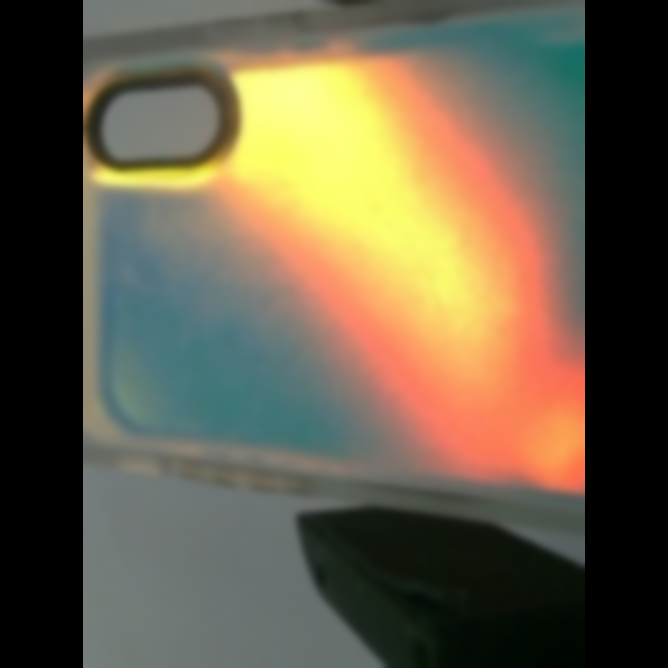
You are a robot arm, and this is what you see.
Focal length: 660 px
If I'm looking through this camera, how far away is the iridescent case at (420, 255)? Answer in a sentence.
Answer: The iridescent case at (420, 255) appears at a camera distance of 3.4 inches.
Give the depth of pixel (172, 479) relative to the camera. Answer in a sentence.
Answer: From where the picture was taken, pixel (172, 479) is about 7.9 inches away.
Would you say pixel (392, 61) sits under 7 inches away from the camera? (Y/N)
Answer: Y
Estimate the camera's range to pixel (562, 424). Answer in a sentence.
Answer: By my estimate, pixel (562, 424) is 3.3 inches from the camera.
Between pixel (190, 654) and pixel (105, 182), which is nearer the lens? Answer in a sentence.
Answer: Checking pixel (105, 182) against pixel (190, 654), the one with less depth is pixel (105, 182).
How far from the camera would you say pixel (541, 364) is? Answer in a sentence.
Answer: In this image, the depth of pixel (541, 364) is roughly 3.3 inches.
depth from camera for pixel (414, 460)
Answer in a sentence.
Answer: The z-distance from the camera to pixel (414, 460) is 3.5 inches.
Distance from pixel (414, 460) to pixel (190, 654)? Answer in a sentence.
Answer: The distance separating pixel (190, 654) and pixel (414, 460) is roughly 5.1 inches.
